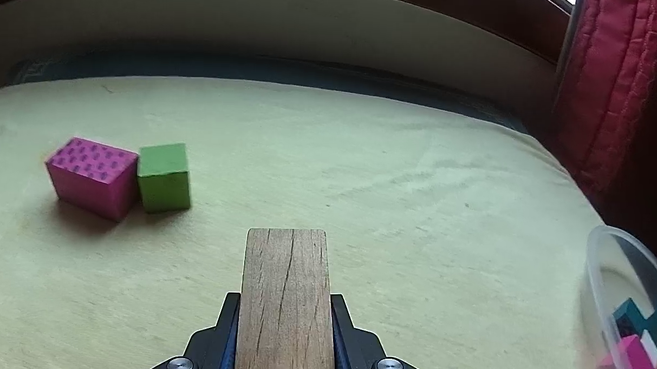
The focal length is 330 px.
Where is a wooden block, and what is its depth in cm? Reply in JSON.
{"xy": [286, 324], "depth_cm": 9.5}
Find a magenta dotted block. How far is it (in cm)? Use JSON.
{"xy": [93, 175], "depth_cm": 16.2}
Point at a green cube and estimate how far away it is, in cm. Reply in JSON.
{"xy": [162, 168], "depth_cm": 17.4}
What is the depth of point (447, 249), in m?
0.20
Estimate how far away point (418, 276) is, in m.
0.18
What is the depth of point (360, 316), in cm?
15.8
